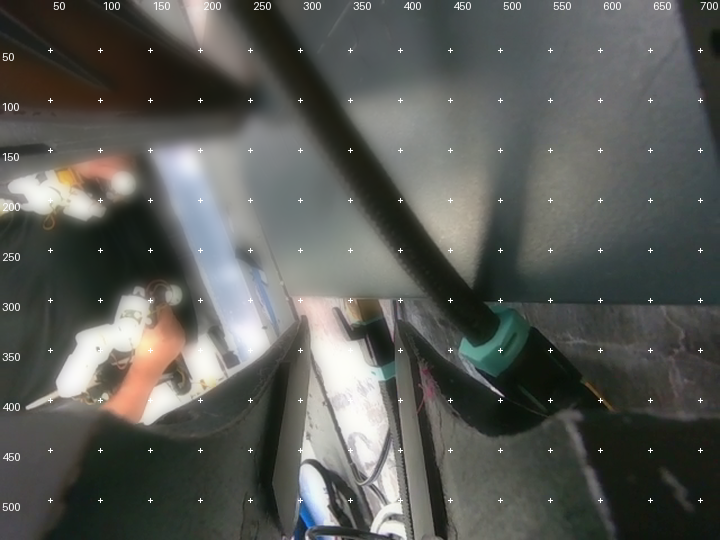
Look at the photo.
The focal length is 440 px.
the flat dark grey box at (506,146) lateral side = Right.
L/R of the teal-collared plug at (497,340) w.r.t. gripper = Right.
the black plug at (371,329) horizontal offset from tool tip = Right: 0.6 cm.
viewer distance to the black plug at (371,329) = 14.5 cm.
